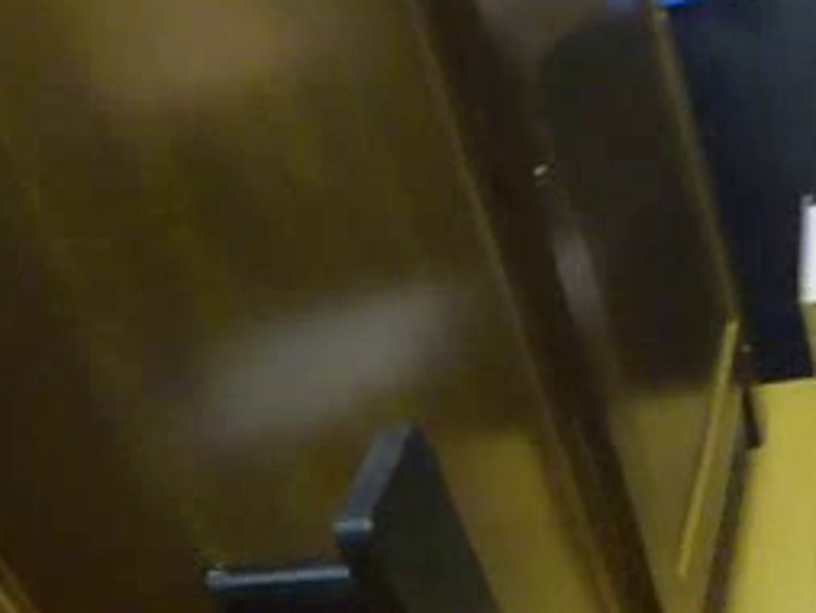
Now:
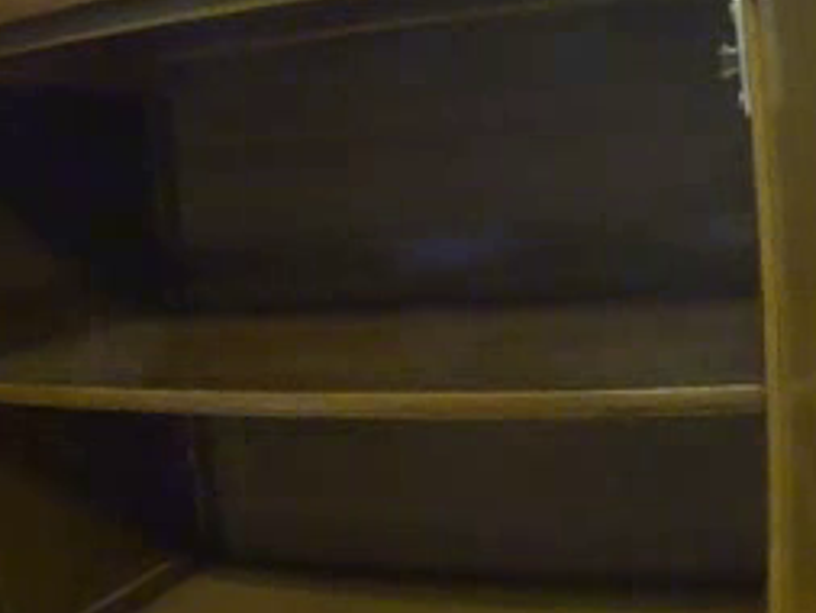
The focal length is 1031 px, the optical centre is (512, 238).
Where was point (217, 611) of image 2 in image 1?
hidden
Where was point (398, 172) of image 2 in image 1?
out of view
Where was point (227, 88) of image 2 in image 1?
out of view
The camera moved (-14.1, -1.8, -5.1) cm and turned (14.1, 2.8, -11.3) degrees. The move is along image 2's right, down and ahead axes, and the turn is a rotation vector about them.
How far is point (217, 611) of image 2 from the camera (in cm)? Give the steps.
Same point in image 1: hidden, so can't triangulate
Depth ≈ 77.5 cm
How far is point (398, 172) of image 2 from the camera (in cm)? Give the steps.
Same point in image 1: out of view, so can't triangulate
Depth ≈ 80.4 cm
